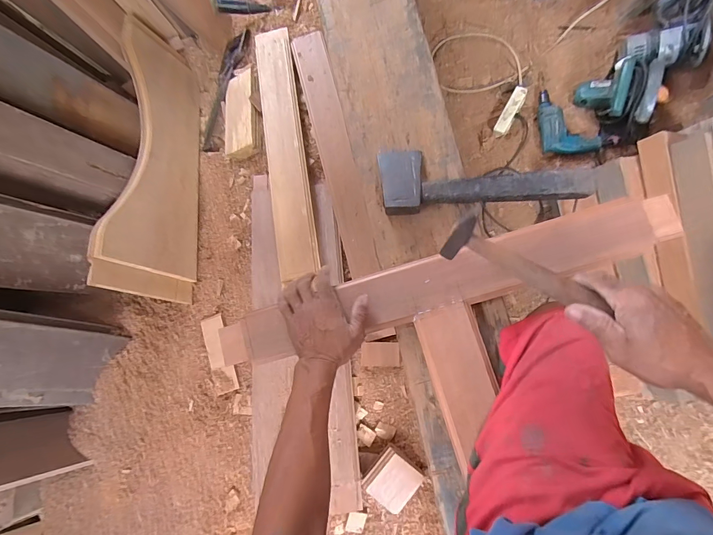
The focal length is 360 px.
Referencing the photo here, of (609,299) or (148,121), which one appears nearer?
(609,299)

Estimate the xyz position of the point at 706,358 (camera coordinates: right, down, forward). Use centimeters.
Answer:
(30.9, 8.1, 31.7)

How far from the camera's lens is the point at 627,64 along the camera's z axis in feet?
3.305

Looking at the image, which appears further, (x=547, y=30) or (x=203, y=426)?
(x=547, y=30)

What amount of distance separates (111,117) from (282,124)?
383 mm

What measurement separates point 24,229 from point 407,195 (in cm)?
61.5

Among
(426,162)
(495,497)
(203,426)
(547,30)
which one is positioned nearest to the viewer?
(495,497)

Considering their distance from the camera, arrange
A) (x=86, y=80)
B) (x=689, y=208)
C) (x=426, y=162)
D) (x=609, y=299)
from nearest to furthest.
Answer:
1. (x=609, y=299)
2. (x=426, y=162)
3. (x=86, y=80)
4. (x=689, y=208)

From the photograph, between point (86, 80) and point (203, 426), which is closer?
point (203, 426)

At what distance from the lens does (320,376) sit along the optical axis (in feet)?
1.606

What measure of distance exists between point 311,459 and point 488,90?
126.2cm

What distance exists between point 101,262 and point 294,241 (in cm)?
34.4

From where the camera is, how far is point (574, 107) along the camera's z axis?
1.142m

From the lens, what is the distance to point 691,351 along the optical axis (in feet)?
1.056

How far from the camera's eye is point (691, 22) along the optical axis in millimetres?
1005

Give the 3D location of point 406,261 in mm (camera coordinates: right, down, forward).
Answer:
(82, -10, 596)

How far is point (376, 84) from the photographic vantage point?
636 mm

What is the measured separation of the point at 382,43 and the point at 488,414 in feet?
2.092

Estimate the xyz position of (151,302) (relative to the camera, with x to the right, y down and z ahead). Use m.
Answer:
(-0.422, 0.071, 0.739)

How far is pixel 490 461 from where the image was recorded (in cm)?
45.8

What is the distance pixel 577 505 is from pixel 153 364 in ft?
2.302

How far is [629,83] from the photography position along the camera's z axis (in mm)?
985

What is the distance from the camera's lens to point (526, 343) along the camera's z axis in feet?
1.736
